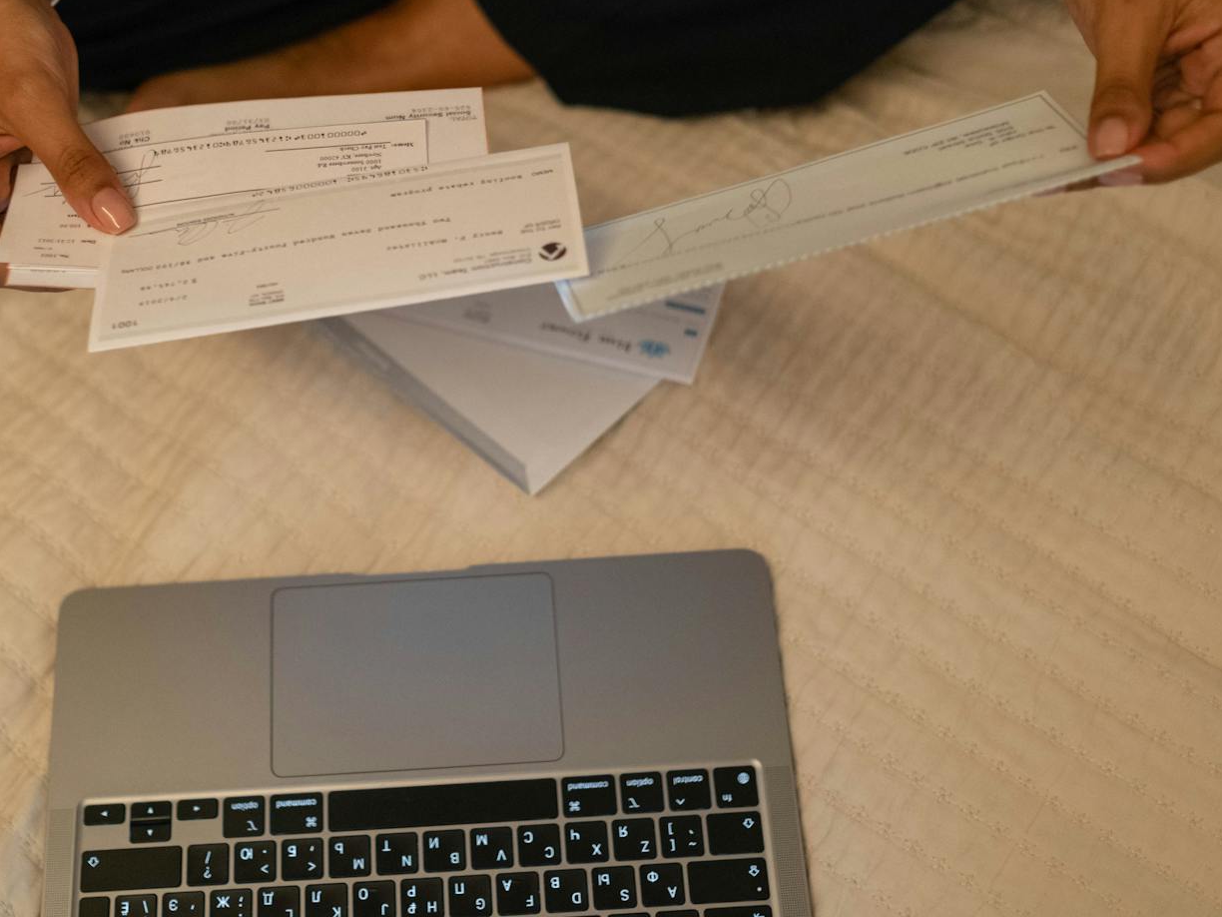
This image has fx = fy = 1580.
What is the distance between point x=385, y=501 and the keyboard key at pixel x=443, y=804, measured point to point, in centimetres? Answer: 13.9
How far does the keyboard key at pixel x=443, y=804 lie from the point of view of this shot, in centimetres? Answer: 62.6
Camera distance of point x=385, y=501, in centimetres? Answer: 70.9
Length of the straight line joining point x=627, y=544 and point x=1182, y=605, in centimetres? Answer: 23.5
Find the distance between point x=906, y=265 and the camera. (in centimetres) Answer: 76.3
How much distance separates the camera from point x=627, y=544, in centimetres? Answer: 69.4
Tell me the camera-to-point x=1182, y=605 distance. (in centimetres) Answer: 67.1
